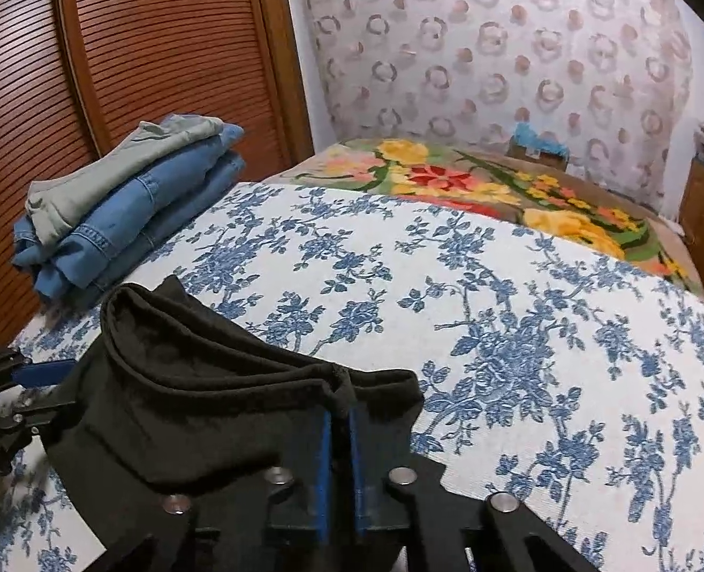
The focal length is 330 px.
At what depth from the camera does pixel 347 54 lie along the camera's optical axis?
59.19 inches

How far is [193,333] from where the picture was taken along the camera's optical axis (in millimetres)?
170

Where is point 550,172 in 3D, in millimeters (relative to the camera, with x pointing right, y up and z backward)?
(771, 466, -1121)

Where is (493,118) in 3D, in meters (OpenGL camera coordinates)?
(0.714, 0.864, -1.476)

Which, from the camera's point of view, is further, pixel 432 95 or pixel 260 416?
pixel 432 95

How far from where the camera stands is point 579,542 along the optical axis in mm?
88

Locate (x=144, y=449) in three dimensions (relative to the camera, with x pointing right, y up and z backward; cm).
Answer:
(-10.5, -8.0, -13.4)

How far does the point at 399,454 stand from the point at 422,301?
0.132 m

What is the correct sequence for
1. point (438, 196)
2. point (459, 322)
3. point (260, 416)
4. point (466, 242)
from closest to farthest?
point (260, 416) → point (459, 322) → point (466, 242) → point (438, 196)

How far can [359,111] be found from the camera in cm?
170.8

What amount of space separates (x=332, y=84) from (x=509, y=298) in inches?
72.50

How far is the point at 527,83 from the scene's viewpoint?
1284mm

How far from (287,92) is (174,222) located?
1.201m

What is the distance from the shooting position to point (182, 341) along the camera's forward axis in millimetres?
170

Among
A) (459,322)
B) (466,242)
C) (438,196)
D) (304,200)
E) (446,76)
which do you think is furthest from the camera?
(446,76)

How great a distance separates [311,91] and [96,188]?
178.3 centimetres

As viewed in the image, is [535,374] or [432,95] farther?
[432,95]

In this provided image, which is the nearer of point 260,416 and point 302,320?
point 260,416

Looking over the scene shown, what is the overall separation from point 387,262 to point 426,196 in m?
0.792

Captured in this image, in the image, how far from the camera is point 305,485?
0.220 feet

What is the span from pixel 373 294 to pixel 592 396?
0.476ft

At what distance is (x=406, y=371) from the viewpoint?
157mm

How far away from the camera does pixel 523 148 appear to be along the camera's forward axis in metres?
1.449
